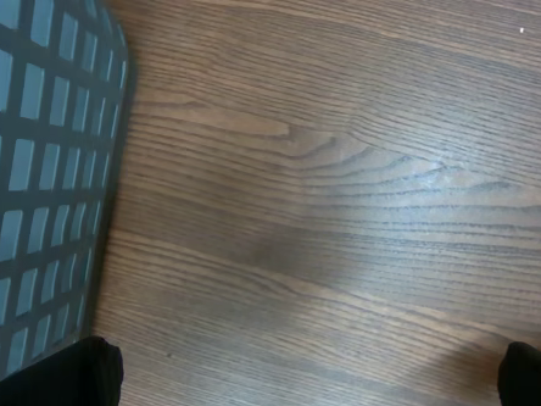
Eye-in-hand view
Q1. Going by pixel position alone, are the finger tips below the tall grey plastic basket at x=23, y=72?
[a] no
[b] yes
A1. [b] yes

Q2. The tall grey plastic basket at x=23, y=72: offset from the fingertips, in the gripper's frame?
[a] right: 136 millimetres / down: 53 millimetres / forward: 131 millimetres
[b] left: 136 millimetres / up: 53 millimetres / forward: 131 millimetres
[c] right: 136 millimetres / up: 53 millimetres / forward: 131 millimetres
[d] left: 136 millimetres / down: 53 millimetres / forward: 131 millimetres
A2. [b] left: 136 millimetres / up: 53 millimetres / forward: 131 millimetres

